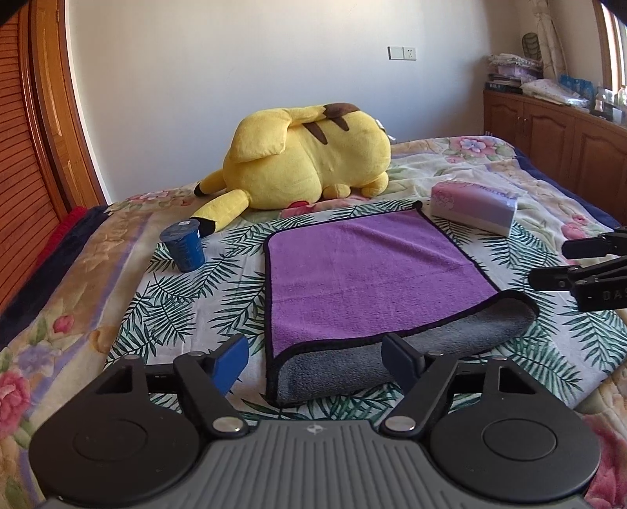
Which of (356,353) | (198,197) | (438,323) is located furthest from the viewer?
(198,197)

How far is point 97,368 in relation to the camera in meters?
0.29

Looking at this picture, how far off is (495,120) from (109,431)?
197.3cm

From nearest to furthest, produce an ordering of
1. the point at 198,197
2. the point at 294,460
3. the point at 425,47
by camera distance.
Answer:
the point at 294,460, the point at 198,197, the point at 425,47

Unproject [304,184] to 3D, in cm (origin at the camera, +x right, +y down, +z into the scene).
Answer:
(-2.5, -17.7, 57.6)

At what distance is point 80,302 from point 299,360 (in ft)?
1.38

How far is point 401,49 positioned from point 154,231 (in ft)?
5.01

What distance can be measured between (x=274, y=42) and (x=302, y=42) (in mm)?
144

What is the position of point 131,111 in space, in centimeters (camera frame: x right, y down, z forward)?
(-101.8, -87.9, 118.3)

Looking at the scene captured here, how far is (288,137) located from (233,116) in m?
1.02

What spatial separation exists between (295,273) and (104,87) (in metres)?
1.68

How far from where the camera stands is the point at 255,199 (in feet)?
1.85

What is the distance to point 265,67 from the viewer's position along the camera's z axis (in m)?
1.20

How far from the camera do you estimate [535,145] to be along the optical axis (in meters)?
1.10

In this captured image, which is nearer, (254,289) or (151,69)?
(254,289)

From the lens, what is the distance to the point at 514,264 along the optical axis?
13.68 inches

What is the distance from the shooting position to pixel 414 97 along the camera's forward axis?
137.4 centimetres

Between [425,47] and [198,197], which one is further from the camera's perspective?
[425,47]

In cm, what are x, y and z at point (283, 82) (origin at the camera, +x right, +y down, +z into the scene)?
(-17.0, -97.3, 126.2)

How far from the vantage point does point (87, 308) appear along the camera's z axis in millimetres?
372

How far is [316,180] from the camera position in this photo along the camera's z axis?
0.59 meters

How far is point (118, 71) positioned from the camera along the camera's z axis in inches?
40.10

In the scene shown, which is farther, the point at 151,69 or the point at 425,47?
the point at 425,47
